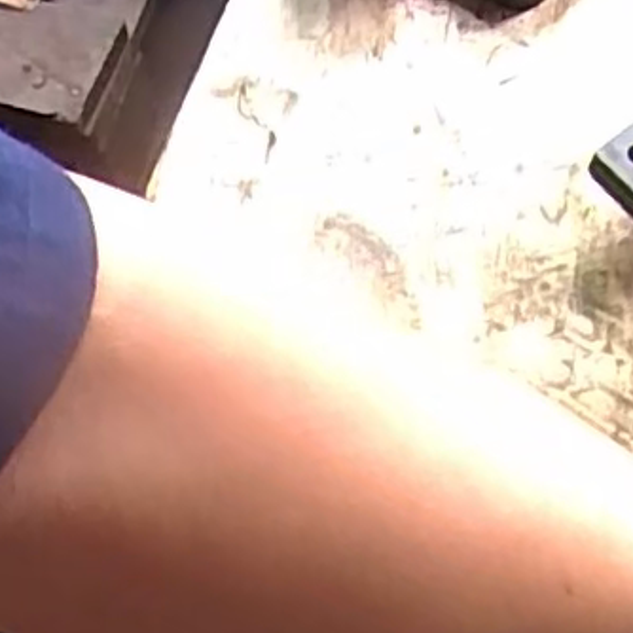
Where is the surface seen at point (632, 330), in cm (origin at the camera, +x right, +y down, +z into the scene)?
(15.3, 0.7, 55.0)

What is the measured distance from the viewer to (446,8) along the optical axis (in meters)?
0.598

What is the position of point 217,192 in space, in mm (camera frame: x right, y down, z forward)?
(-51, -64, 578)

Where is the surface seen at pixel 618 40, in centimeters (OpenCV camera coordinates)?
(16.3, -14.8, 60.0)

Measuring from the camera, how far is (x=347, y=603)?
19.4 centimetres

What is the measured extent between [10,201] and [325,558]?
7.7 cm

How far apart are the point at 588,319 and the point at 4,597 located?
1.315 ft

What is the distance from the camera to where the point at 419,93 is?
0.585 metres

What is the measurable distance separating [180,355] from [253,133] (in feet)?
1.351

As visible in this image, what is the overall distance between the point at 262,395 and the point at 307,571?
31 mm

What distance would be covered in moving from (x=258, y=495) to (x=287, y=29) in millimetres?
449

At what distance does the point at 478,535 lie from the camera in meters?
0.196

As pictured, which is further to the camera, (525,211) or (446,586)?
(525,211)

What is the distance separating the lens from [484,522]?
197mm

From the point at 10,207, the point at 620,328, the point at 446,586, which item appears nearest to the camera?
the point at 10,207

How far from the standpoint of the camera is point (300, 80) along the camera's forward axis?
58.6 cm

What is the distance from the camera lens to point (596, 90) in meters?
0.590

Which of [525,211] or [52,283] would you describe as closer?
[52,283]

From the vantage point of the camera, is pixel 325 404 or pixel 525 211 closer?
pixel 325 404

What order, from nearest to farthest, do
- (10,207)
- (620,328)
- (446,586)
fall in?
(10,207) < (446,586) < (620,328)

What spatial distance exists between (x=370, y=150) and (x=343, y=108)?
0.093ft

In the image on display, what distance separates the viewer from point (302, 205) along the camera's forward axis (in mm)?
576

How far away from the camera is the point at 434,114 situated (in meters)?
0.582
